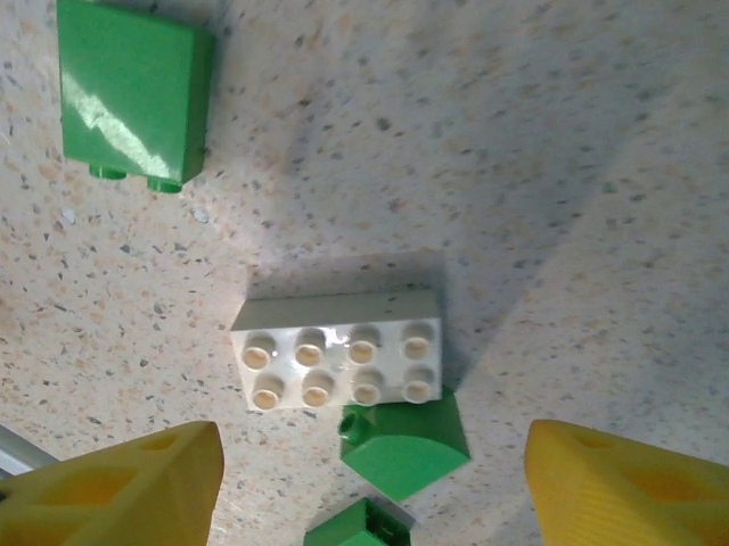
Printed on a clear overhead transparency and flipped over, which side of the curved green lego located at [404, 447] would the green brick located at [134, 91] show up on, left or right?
right

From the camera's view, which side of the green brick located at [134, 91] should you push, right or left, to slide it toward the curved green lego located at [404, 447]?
left

